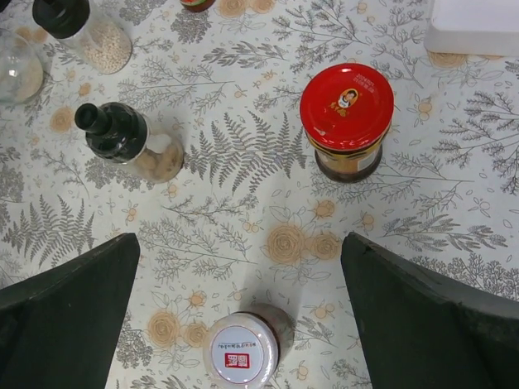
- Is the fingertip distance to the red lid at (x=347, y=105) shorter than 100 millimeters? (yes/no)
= No
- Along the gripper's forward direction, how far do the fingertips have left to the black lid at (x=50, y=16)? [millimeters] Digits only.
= 331
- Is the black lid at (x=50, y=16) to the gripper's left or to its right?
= left
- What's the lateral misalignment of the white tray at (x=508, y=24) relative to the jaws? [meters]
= 0.244 to the right
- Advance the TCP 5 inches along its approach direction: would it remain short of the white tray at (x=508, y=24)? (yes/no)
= Yes
